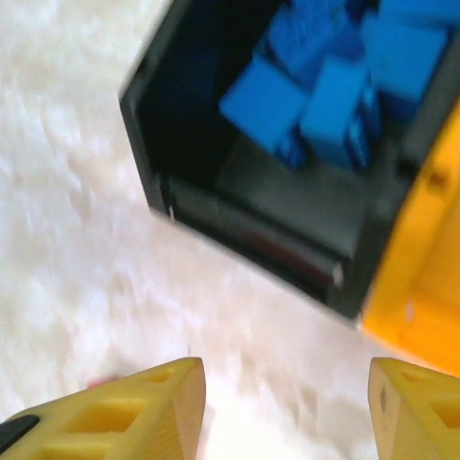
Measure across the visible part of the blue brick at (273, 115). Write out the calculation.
True size ≈ 3.1 cm
Edges: (255, 140), (296, 87)
Size in the image = √((296 - 255)² + (140 - 87)²) = 67 px
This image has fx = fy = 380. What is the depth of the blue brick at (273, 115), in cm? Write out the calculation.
Depth = focal length × true size / size in the image = 380 × 3.1 / 67 = 17.6 cm
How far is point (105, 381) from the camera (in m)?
0.226
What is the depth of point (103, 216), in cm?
24.4
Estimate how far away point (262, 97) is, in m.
0.181
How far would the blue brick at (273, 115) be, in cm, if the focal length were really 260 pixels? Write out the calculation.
Depth = focal length × true size / size in the image = 260 × 3.1 / 67 = 12.0 cm
